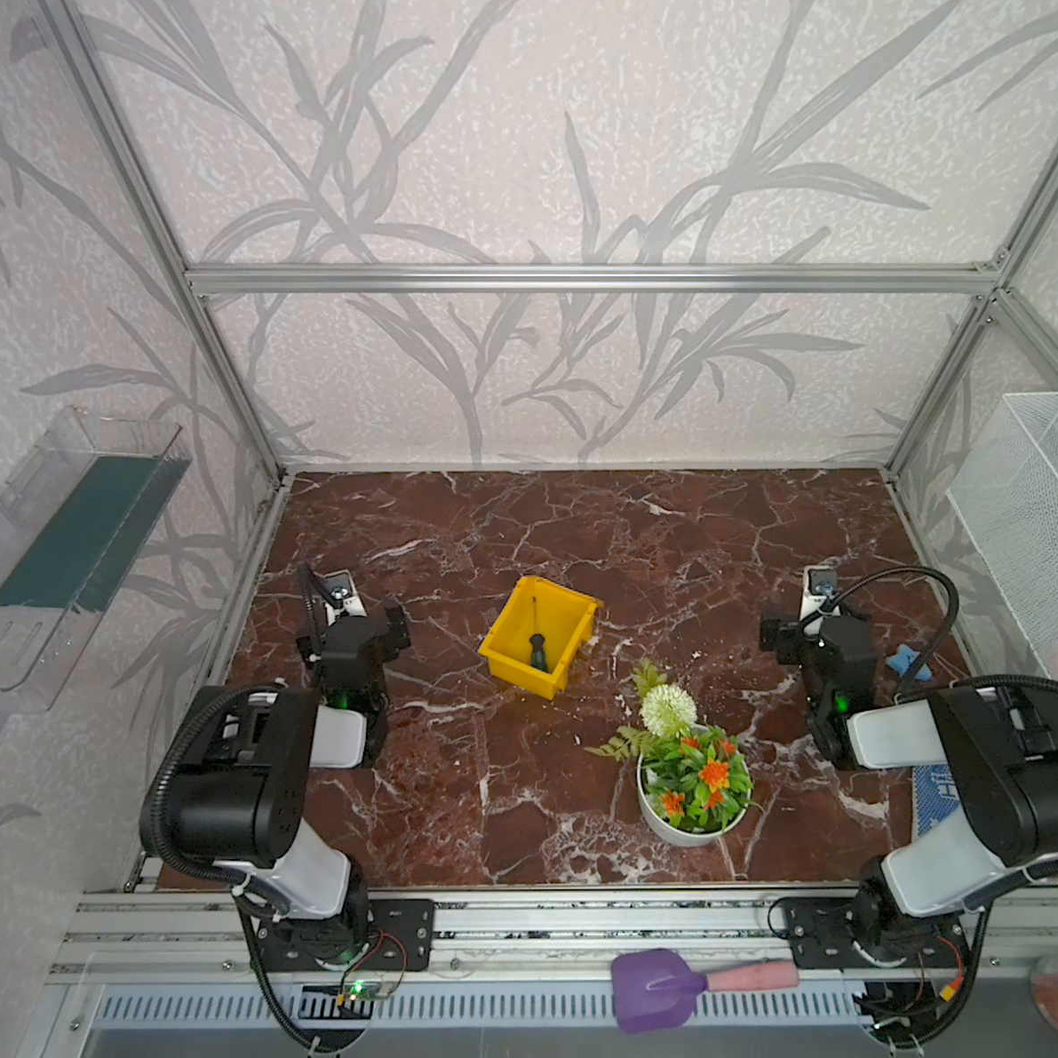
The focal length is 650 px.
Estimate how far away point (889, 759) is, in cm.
64.9
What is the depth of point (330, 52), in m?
0.767
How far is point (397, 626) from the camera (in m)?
0.890
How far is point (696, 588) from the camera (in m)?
1.073
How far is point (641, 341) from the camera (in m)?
1.076
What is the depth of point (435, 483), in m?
1.222
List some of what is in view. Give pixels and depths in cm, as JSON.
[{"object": "green handled screwdriver", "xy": [539, 656], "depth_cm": 96.0}, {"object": "yellow plastic bin", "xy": [529, 650], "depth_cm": 98.2}, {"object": "potted artificial flowers", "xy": [697, 779], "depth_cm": 68.2}, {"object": "purple pink toy spatula", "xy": [653, 990], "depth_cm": 70.6}]
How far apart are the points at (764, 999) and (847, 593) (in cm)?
46.2
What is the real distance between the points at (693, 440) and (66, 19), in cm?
103.1
